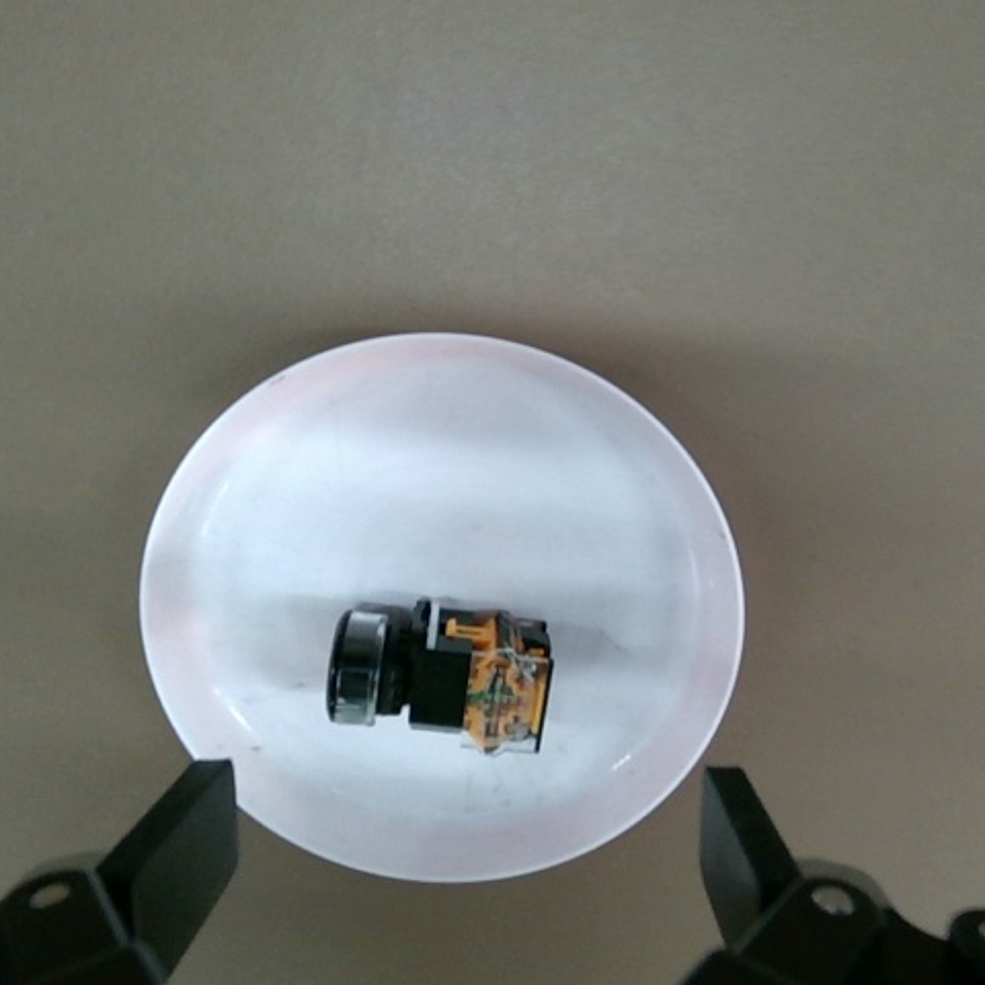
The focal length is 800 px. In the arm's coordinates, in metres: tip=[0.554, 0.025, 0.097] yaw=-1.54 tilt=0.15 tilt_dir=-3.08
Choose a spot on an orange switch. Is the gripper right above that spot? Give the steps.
Orange switch: at (454, 667)
Going straight down, the gripper lands at: (490, 596)
Gap right in the image: about -0.010 m
Gap up in the image: about -0.011 m
Image right, in the arm's axes = (cos(yaw), sin(yaw)) = (cos(-1.54), sin(-1.54)) = (0.031, -1.000)
Image up, in the arm's axes = (-sin(yaw), cos(yaw)) = (1.000, 0.031)
Move = gap right * image right + gap up * image up = -0.010 * (0.031, -1.000) + (-0.011) * (1.000, 0.031) = (-0.011, 0.010) m
Target = tip + move = (0.554, 0.025) + (-0.011, 0.010) = (0.543, 0.035) m
Distance to move = sqrt((-0.011)^2 + 0.010^2) = 0.015 m
Lined up (within 0.02 m)? 0.015 < 0.02, so yes
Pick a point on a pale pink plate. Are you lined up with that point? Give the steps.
Pale pink plate: at (442, 452)
Going straight down, the gripper lands at: (490, 596)
Gap right in the image: about -0.013 m
Gap up in the image: about 0.049 m
Image right, in the arm's axes = (cos(yaw), sin(yaw)) = (cos(-1.54), sin(-1.54)) = (0.031, -1.000)
Image up, in the arm's axes = (-sin(yaw), cos(yaw)) = (1.000, 0.031)
Move = gap right * image right + gap up * image up = -0.013 * (0.031, -1.000) + 0.049 * (1.000, 0.031) = (0.049, 0.015) m
Target = tip + move = (0.554, 0.025) + (0.049, 0.015) = (0.603, 0.040) m
Distance to move = sqrt(0.049^2 + 0.015^2) = 0.051 m
Lined up (within 0.02 m)? 0.051 >= 0.02, so no
